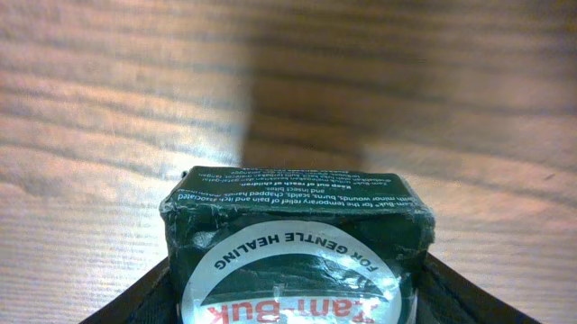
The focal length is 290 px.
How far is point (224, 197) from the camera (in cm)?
7.0
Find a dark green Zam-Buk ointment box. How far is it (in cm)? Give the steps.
Position in the image: (299, 243)
Opposite edges: (168, 245), (428, 245)
Apparent span = 428 - 168 = 260 px
True span: about 6.3 cm
Depth = focal length * true span / apparent span = 290 * 6.3 / 260 = 7.0 cm
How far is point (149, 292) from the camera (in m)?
0.066
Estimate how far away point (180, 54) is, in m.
0.124
